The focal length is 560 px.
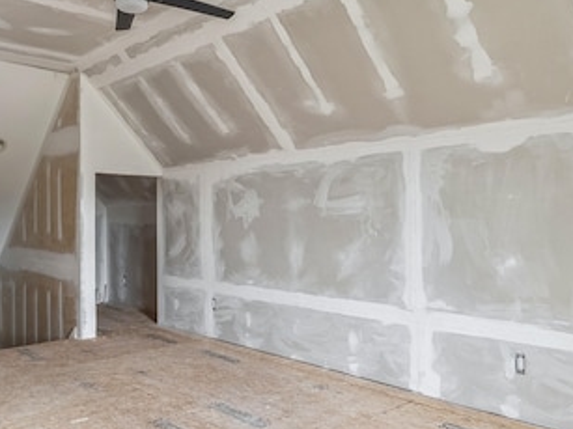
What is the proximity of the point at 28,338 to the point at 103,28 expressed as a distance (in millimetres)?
4155

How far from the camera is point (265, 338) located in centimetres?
530

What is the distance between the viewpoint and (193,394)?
4075 millimetres

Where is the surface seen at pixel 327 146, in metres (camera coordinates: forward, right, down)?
(4.71, 0.34, -0.57)

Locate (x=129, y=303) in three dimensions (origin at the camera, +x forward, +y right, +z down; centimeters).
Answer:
(810, -231, 130)

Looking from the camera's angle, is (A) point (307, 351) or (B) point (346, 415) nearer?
(B) point (346, 415)

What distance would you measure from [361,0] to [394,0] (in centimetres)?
22

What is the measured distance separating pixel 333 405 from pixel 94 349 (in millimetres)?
2606

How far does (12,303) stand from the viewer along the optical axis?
7.17m

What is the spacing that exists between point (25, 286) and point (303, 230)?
3.97m

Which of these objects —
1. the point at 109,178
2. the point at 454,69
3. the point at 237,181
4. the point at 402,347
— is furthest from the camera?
the point at 109,178

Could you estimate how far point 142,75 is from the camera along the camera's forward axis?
5.23m

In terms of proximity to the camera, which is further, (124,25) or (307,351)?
(307,351)

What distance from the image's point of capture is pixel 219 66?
458cm

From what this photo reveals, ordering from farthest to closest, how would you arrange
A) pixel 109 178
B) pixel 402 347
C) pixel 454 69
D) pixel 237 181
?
1. pixel 109 178
2. pixel 237 181
3. pixel 402 347
4. pixel 454 69

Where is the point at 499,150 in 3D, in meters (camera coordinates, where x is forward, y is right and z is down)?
(3.71, 1.39, -0.42)

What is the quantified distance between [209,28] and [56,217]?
3.14m

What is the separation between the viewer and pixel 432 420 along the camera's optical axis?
3.64m

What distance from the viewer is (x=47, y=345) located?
5402 millimetres

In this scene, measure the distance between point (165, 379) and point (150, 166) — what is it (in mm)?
2771

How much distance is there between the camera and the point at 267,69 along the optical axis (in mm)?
4330

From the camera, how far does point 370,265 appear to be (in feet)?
14.6

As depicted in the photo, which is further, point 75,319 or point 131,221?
point 131,221
